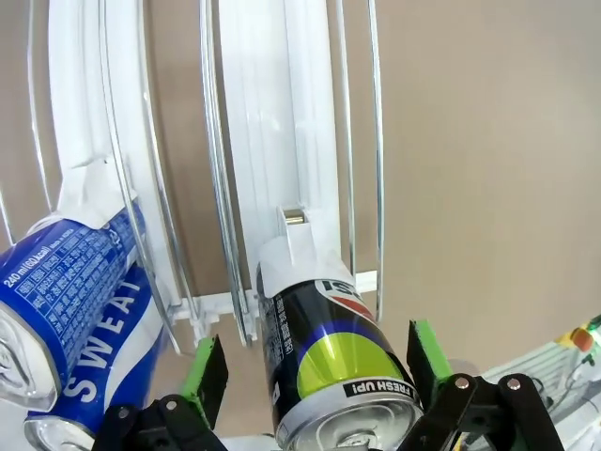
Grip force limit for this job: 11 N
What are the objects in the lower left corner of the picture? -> Blue and white drink cans
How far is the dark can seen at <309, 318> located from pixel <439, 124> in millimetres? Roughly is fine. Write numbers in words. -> one hundred seventy-two millimetres
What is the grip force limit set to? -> The grip force limit is set to 11 N.
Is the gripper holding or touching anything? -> The gripper's jaws are on either side of a black can with a lime green circle, but it's not clear whether they are touching it.
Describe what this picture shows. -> Drink cans sit in white sliding racks with metal wire rails, with a black gripper with green pads reaching in from the bottom.
